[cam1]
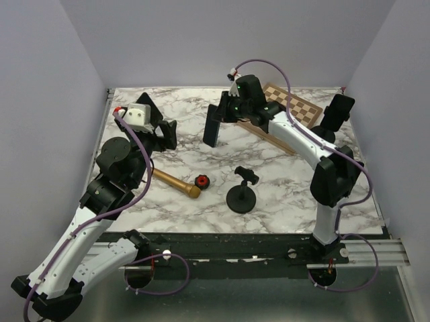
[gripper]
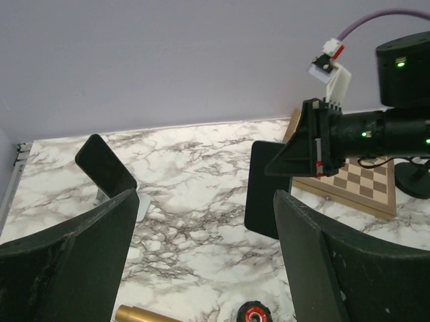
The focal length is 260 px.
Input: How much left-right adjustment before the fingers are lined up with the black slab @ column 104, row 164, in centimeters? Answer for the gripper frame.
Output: I'd say 19.8cm left.
